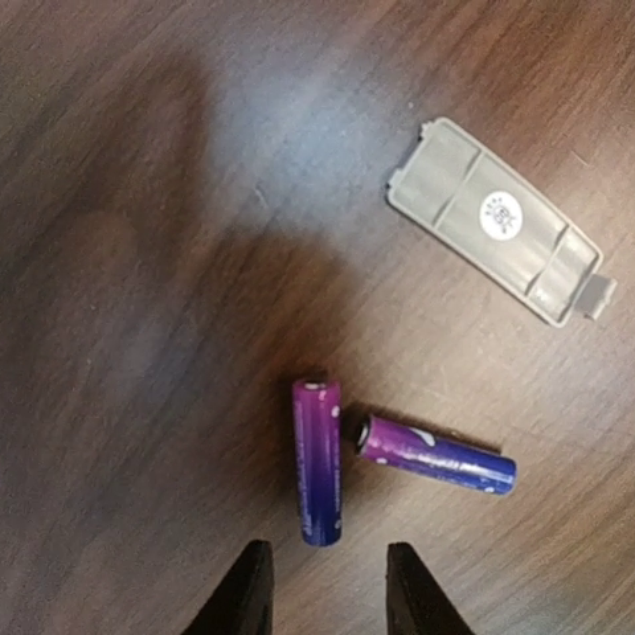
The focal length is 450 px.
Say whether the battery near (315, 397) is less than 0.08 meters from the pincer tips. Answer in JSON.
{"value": true}

